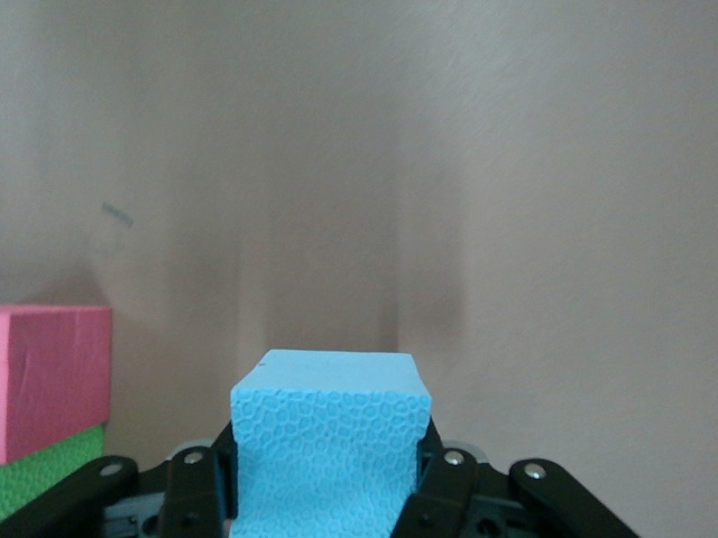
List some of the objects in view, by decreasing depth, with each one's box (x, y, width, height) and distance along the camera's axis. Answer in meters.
1. pink foam block: [0, 305, 112, 160]; 0.192 m
2. green foam block: [0, 426, 104, 94]; 0.180 m

